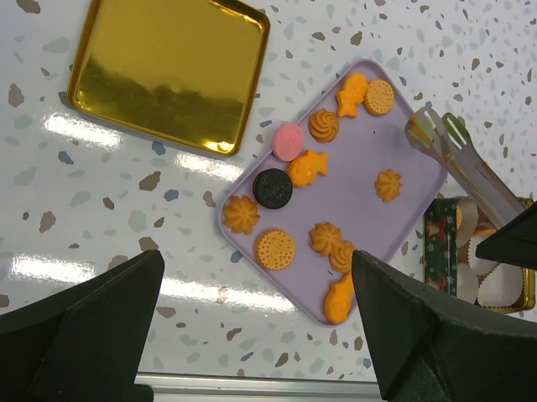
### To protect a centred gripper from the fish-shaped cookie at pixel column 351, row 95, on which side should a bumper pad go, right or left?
right

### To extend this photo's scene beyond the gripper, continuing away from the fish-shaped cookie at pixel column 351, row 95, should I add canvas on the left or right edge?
left

